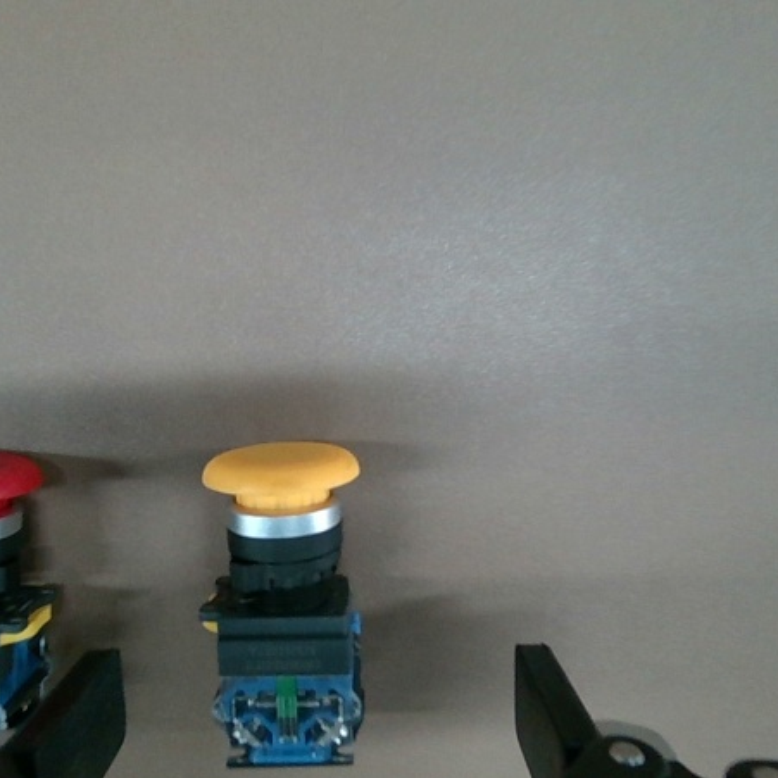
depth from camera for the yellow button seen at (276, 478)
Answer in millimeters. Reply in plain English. The depth of the yellow button seen at (276, 478) is 159 mm.
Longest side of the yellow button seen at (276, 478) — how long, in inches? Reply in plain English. A ruler laid along the yellow button seen at (276, 478) would read about 1.5 in.
